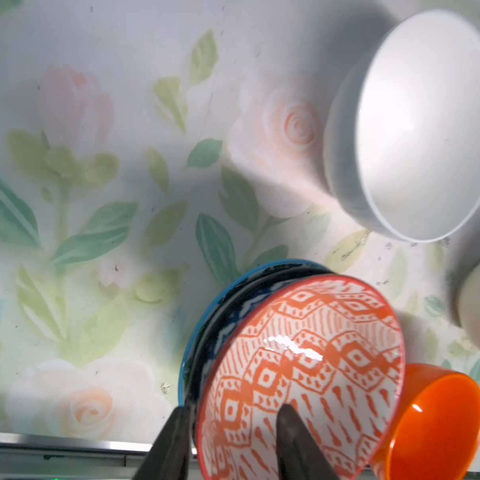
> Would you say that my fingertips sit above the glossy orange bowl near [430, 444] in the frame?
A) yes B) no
A
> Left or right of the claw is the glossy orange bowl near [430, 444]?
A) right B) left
A
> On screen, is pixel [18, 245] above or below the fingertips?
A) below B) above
B
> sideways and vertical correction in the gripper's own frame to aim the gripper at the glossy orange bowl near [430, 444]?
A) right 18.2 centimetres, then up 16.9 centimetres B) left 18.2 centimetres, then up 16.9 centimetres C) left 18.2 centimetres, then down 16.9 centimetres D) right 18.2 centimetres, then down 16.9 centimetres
D
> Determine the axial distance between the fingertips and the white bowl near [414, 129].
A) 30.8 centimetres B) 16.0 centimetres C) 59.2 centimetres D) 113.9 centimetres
B
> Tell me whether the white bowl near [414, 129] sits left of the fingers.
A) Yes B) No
B
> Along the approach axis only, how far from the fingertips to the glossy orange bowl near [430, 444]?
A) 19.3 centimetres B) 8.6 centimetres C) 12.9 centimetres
B
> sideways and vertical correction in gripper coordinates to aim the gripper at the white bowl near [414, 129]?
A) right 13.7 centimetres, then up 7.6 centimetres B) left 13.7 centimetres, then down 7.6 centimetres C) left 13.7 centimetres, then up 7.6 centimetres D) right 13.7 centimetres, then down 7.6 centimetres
A
